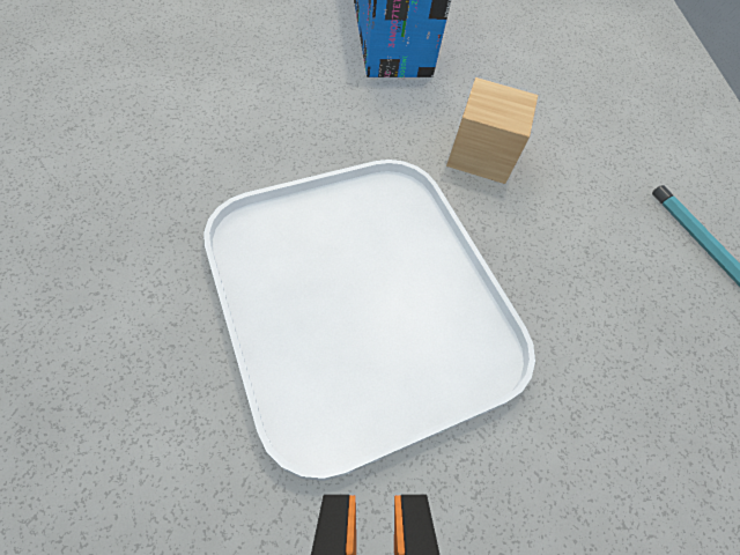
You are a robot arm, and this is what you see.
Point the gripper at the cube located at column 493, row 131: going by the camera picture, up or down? Up
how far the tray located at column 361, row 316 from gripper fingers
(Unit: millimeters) 151 mm
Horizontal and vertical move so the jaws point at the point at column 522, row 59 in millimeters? Right: 129 mm; up: 141 mm
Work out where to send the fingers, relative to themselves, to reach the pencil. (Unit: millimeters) Right: 216 mm; up: 18 mm; forward: 213 mm
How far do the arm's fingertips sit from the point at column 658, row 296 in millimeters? 253 mm
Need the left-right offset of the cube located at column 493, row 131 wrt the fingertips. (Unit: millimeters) Right: 75 mm
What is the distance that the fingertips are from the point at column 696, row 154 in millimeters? 383 mm
